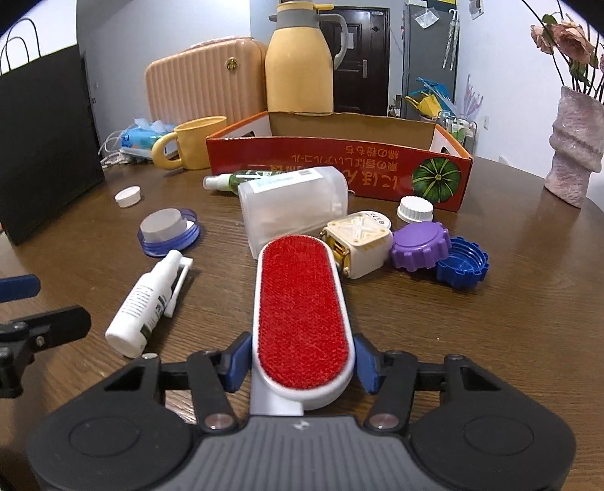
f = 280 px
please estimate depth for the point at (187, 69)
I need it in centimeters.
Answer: That's 45.4 cm.
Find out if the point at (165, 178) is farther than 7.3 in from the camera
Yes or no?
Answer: yes
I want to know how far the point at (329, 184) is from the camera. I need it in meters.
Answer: Approximately 0.209 m.
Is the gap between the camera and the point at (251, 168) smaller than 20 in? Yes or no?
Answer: yes
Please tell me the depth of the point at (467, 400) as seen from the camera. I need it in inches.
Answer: That's 2.3 in.
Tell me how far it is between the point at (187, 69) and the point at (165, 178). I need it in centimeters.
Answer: Estimated: 28.6 cm.
